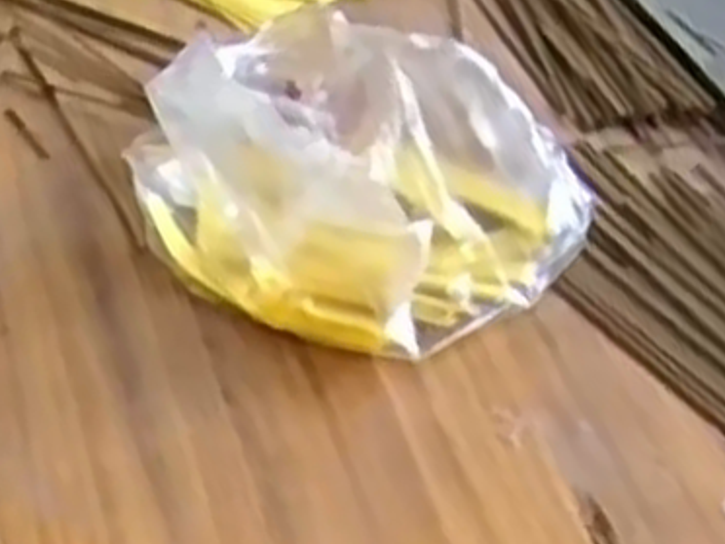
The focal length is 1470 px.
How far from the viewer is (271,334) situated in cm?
68.8

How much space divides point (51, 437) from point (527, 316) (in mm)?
238

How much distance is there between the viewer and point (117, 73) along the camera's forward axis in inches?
33.93

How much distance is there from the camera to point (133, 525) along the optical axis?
23.25 inches

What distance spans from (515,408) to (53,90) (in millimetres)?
343

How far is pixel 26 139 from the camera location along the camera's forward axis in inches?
31.43

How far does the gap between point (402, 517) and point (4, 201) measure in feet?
0.93

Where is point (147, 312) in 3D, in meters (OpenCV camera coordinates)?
(-0.102, 0.019, 0.697)

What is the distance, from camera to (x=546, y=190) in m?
0.76

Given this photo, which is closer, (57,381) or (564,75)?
(57,381)

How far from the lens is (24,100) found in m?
0.82

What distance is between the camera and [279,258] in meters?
0.66

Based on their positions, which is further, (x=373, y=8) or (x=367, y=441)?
(x=373, y=8)

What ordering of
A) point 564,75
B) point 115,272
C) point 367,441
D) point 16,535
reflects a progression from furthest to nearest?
point 564,75
point 115,272
point 367,441
point 16,535

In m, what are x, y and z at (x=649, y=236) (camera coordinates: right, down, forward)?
(0.153, -0.019, 0.787)

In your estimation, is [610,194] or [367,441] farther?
[610,194]

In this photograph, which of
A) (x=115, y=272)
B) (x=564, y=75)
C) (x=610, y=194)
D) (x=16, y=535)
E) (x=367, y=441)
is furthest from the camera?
(x=564, y=75)

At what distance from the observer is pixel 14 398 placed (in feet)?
2.08

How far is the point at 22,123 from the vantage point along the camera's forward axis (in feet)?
2.65

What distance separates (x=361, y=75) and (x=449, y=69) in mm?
53

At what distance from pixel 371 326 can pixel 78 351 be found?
0.13 meters

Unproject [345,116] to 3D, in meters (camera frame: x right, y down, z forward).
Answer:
(-0.009, -0.087, 0.820)

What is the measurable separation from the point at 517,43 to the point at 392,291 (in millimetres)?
322
